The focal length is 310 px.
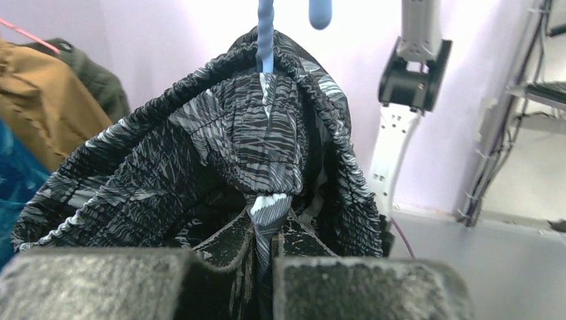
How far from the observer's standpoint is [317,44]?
2.375 ft

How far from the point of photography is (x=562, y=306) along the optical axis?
550 millimetres

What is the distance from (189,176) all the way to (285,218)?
0.141 ft

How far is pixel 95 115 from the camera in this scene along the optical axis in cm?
36.9

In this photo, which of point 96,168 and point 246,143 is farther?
point 96,168

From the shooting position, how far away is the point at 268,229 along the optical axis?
0.10 m

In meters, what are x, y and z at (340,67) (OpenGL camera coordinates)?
(0.136, 0.218, -0.733)

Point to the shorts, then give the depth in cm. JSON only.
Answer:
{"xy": [270, 229], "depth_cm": 9.9}

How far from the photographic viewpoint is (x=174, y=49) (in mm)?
821

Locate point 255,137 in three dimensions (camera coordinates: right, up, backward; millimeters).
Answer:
(-9, 7, -99)

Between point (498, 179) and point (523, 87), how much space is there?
0.40 meters

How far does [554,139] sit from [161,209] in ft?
3.45

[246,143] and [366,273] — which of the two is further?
[246,143]

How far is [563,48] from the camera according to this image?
2.377 feet

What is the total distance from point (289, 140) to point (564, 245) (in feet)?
3.01

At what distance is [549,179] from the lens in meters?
0.86

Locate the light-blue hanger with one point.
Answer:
(266, 31)

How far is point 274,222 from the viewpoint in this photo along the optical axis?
102 millimetres

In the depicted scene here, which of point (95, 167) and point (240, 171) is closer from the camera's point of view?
point (240, 171)
